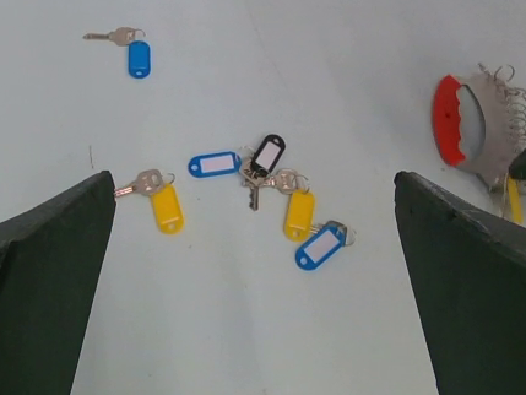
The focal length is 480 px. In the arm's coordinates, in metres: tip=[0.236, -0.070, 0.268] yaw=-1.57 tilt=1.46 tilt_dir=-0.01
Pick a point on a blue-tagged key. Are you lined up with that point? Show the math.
Blue-tagged key: pixel (217, 163)
Spot straight below the gripper: (216, 335)
Offset right in the picture ≈ -0.005 m
Offset up in the picture ≈ 0.146 m
Picture right, in the arm's axes = (cos(yaw), sin(yaw)) = (cos(-1.57), sin(-1.57)) = (0.001, -1.000)
Picture up, in the arm's axes = (-sin(yaw), cos(yaw)) = (1.000, 0.001)
Move = offset right × picture right + offset up × picture up = -0.005 × (0.001, -1.000) + 0.146 × (1.000, 0.001) = (0.146, 0.005) m
Goal = tip + move = (0.236, -0.070) + (0.146, 0.005) = (0.382, -0.065) m
Distance to move = √(0.146² + 0.005²) = 0.146 m
Lined up (within 0.02 m)? 0.146 ≥ 0.02, so no
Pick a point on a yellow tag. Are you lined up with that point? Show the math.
Yellow tag: pixel (301, 203)
Spot straight below the gripper: (216, 335)
Offset right in the picture ≈ 0.071 m
Offset up in the picture ≈ 0.110 m
Picture right, in the arm's axes = (cos(yaw), sin(yaw)) = (cos(-1.57), sin(-1.57)) = (0.001, -1.000)
Picture up, in the arm's axes = (-sin(yaw), cos(yaw)) = (1.000, 0.001)
Move = offset right × picture right + offset up × picture up = 0.071 × (0.001, -1.000) + 0.110 × (1.000, 0.001) = (0.110, -0.071) m
Goal = tip + move = (0.236, -0.070) + (0.110, -0.071) = (0.346, -0.141) m
Distance to move = √(0.110² + (-0.071)²) = 0.131 m
Lined up (within 0.02 m)? 0.131 ≥ 0.02, so no
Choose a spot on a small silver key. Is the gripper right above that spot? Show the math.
Small silver key: pixel (148, 182)
Spot straight below the gripper: (216, 335)
Offset right in the picture ≈ -0.065 m
Offset up in the picture ≈ 0.123 m
Picture right, in the arm's axes = (cos(yaw), sin(yaw)) = (cos(-1.57), sin(-1.57)) = (0.001, -1.000)
Picture up, in the arm's axes = (-sin(yaw), cos(yaw)) = (1.000, 0.001)
Move = offset right × picture right + offset up × picture up = -0.065 × (0.001, -1.000) + 0.123 × (1.000, 0.001) = (0.123, 0.065) m
Goal = tip + move = (0.236, -0.070) + (0.123, 0.065) = (0.359, -0.005) m
Distance to move = √(0.123² + 0.065²) = 0.139 m
Lined up (within 0.02 m)? 0.139 ≥ 0.02, so no
